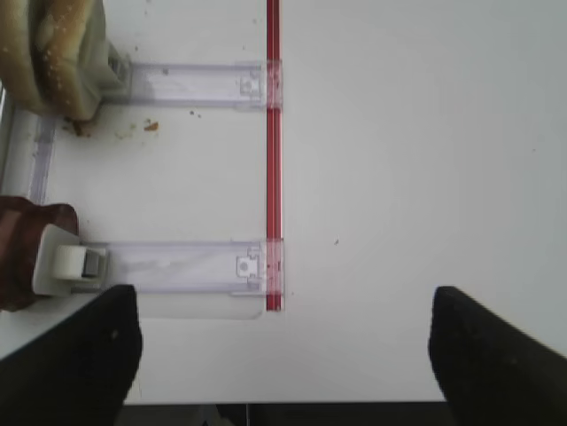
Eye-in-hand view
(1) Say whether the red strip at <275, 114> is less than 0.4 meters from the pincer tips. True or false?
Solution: True
